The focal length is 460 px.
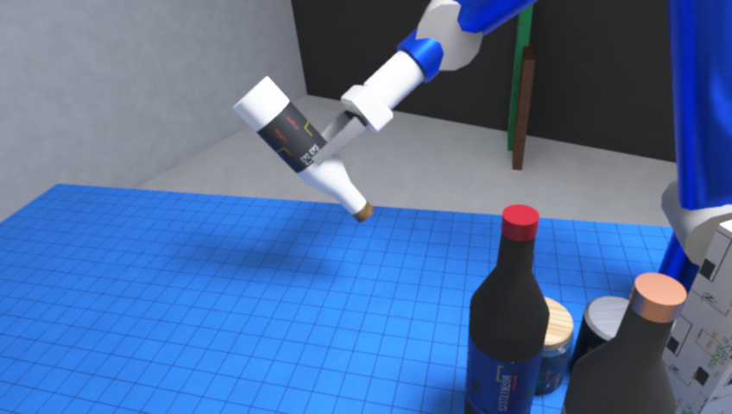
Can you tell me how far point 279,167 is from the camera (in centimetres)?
286.6

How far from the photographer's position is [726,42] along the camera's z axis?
411mm

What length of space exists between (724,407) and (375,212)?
0.609m

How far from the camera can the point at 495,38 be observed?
2.706 m

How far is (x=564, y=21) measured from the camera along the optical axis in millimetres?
2450

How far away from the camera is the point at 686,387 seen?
458 millimetres

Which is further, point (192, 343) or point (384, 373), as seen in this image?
point (192, 343)

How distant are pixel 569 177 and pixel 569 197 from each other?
0.205 metres

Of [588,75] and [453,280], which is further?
[588,75]

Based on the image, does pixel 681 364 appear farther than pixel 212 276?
No

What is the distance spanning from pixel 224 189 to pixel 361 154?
86.9cm

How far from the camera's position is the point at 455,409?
1.858ft

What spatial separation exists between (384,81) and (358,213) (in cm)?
18.3

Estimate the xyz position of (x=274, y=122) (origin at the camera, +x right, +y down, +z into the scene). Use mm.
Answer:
(-114, -106, 565)

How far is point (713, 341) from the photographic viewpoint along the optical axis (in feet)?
1.360

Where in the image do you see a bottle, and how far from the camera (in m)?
[507, 323], 0.420 m

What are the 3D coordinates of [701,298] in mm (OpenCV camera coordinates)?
(306, 84, 416)

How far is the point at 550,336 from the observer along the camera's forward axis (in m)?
0.519
